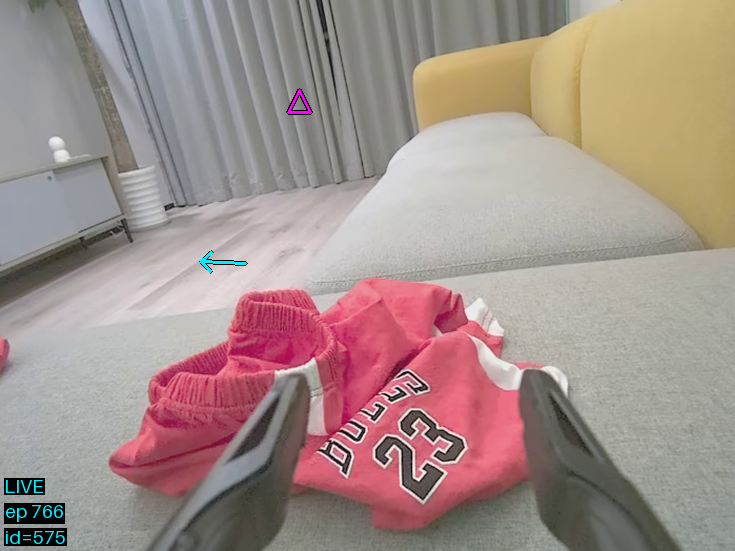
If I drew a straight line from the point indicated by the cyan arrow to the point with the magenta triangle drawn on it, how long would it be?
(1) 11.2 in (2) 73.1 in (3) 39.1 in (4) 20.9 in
2
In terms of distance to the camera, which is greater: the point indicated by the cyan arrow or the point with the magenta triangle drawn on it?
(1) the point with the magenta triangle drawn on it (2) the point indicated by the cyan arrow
1
